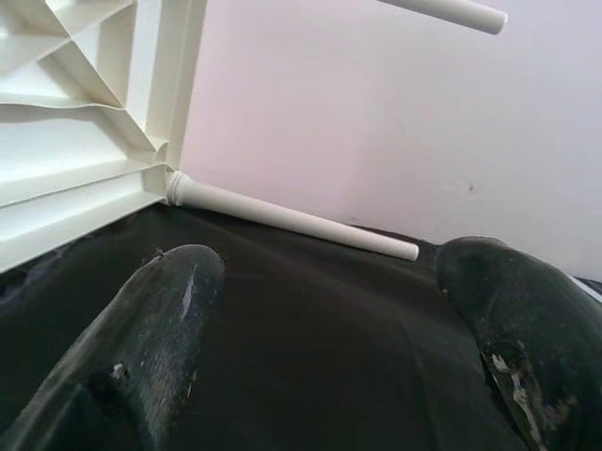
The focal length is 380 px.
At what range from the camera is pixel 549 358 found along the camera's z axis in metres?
0.063

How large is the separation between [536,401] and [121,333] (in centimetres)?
7.1

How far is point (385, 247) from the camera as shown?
0.563 m

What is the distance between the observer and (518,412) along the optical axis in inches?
2.69

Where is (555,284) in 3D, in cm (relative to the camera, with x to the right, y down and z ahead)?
(4.6, 1.2, 6.8)

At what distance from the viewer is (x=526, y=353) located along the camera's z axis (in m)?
0.067

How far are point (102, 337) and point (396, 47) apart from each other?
61.4 cm

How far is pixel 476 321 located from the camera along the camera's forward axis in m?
0.082

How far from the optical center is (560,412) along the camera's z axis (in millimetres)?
60

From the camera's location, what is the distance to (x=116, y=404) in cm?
5.8

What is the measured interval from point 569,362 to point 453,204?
24.45 inches

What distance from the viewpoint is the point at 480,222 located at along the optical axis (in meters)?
0.645

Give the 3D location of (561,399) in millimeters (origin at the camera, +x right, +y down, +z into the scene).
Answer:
(42, 29, 60)

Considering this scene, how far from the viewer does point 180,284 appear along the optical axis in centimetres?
7.6

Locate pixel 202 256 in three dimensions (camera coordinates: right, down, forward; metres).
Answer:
(-0.023, 0.009, 0.088)

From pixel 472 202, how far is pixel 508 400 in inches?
24.58

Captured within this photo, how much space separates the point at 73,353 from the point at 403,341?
29.7 cm

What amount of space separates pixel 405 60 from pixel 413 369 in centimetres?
47.3
